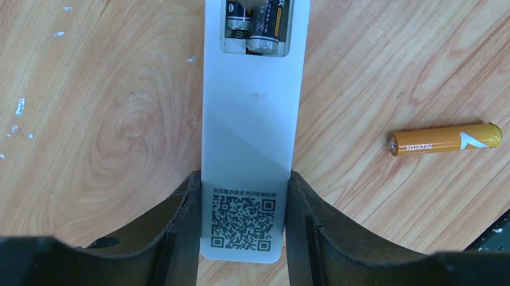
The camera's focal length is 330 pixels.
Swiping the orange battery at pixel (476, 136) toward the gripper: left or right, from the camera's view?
Left
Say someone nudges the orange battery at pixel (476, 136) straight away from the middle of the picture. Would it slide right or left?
Right
